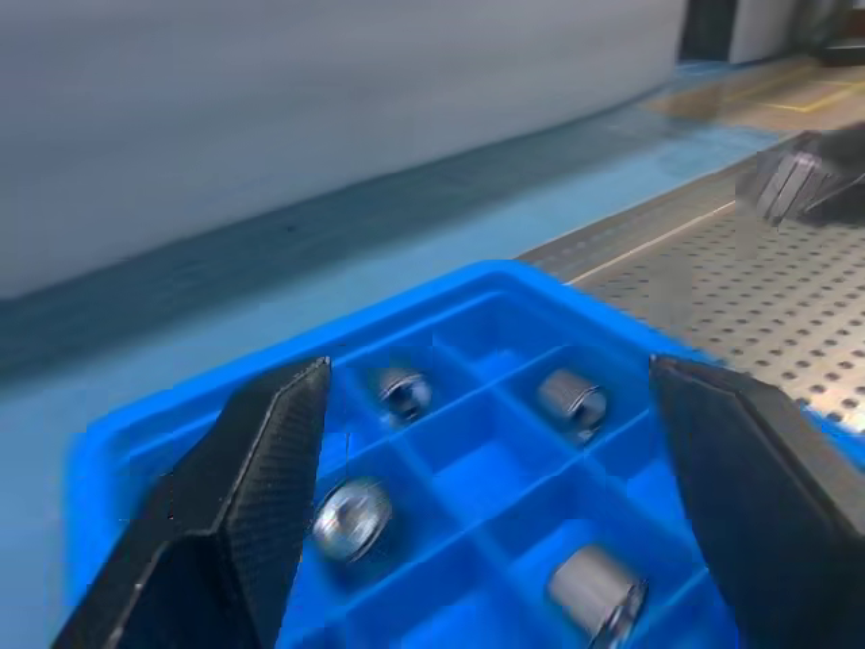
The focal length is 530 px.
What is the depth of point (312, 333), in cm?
27.2
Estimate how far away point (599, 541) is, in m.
0.209
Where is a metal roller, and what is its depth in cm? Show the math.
Location: (592, 587)
Opposite edges: (577, 622), (621, 565)
Apparent span = √((621 − 577)² + (622 − 565)²) = 72 px
True span ≈ 2.4 cm
Distance from the camera = focal length × true span ÷ apparent span = 530 × 2.4 ÷ 72 = 17.7 cm
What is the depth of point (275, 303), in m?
0.424
